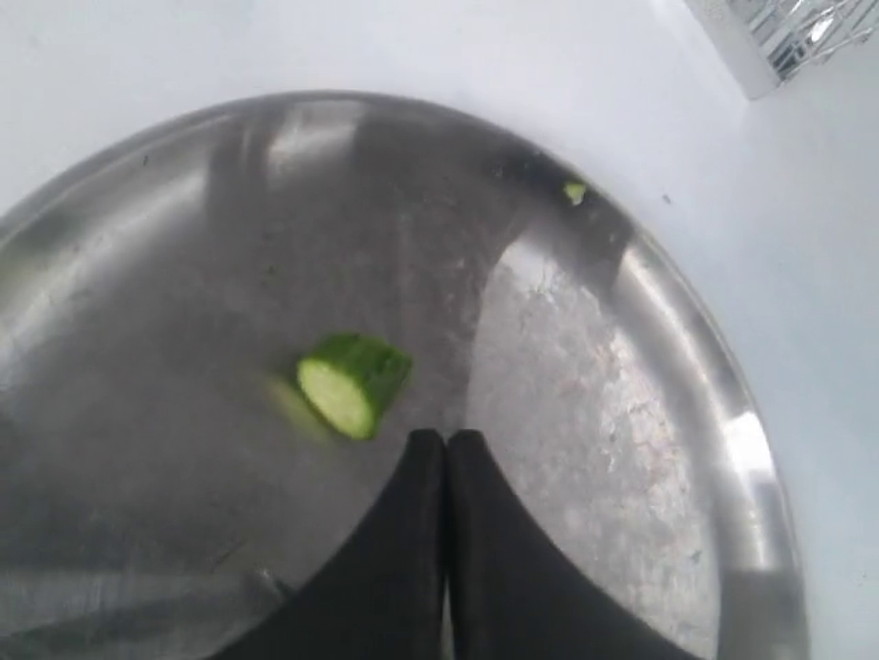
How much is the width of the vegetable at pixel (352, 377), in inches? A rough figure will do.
The vegetable at pixel (352, 377) has a width of 1 in.

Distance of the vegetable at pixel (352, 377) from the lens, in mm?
Seen from the camera, the vegetable at pixel (352, 377) lies at a depth of 150 mm.

